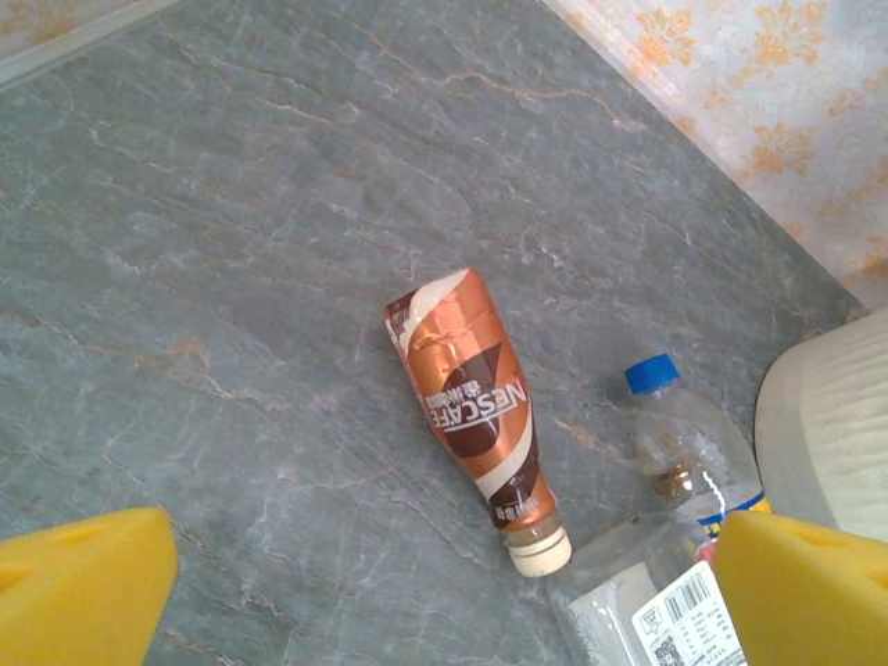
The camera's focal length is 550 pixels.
Operator: How far do I shift left or right to line up with the blue-labelled bottle located at column 695, row 454 (cm)? Reply in plain English.
Robot: 15.2 centimeters right to line up with the blue-labelled bottle located at column 695, row 454.
Operator: How far is the orange-brown bottle located at column 446, row 326 from where the fingertips are (cm)? Answer in a sentence.
Robot: It measures 18.4 centimeters.
Operator: Given the gripper's current pointing direction, how far ahead of the fingertips is the blue-labelled bottle located at column 695, row 454 (cm)? Tell me briefly.
Robot: 19.7 centimeters or so.
